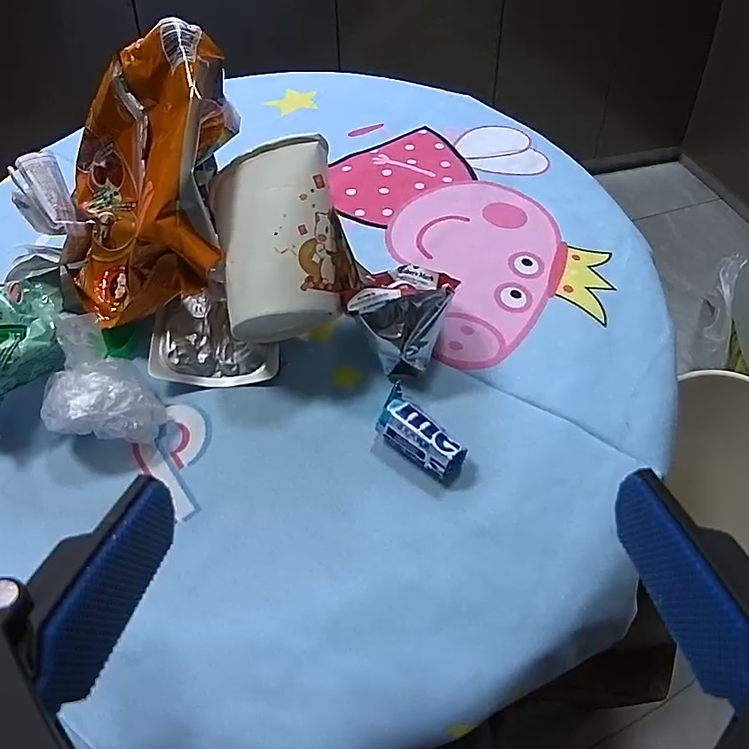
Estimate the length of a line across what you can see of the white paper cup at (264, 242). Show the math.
Actual size ≈ 5.5 cm
Edges: (221, 251), (340, 228)
Apparent size = √((340 − 221)² + (251 − 228)²) = 121 px
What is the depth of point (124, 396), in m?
0.222
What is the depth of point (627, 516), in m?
0.104
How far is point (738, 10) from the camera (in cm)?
103.1
